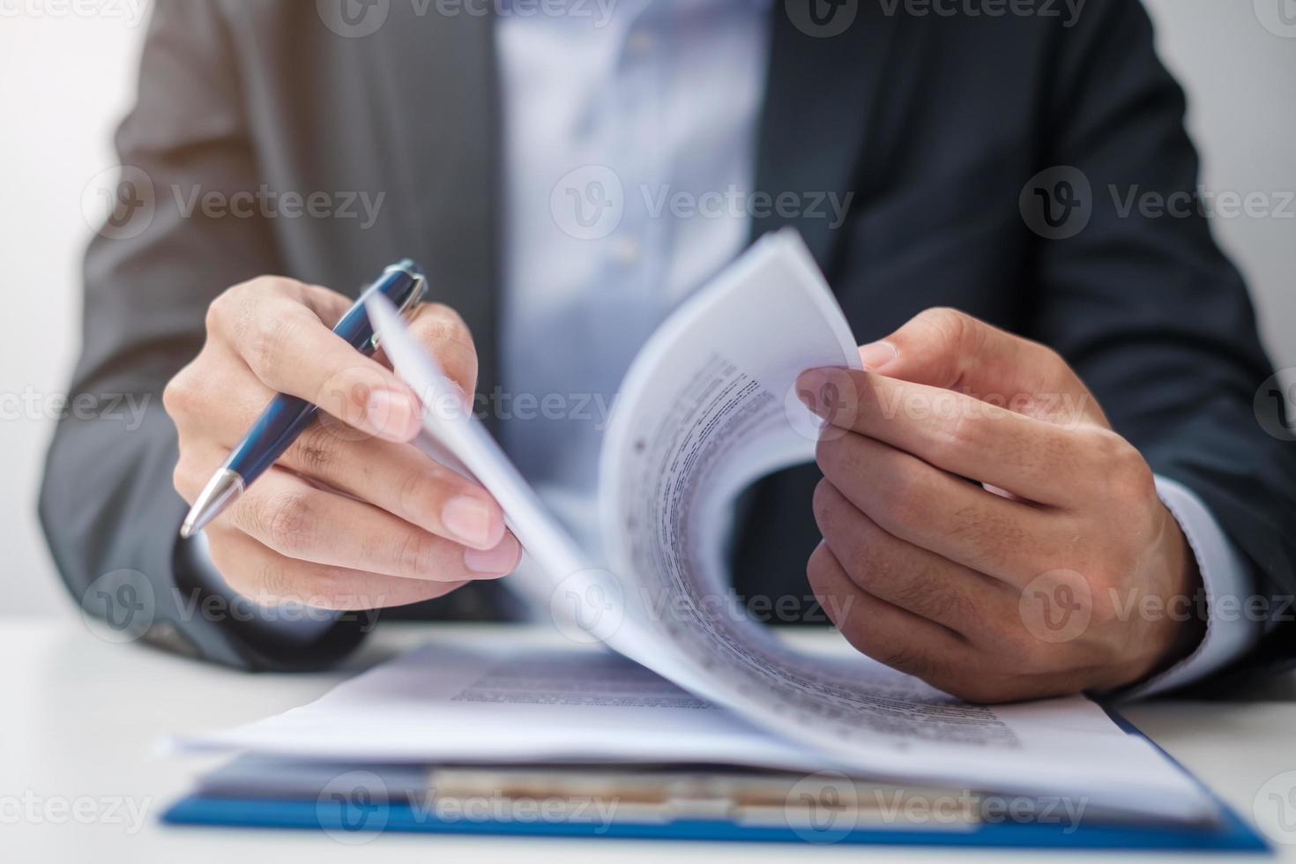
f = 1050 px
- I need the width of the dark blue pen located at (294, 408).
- 1.1 centimeters
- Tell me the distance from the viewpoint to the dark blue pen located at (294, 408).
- 29.1 centimeters
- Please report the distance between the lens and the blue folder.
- 22.7 centimeters
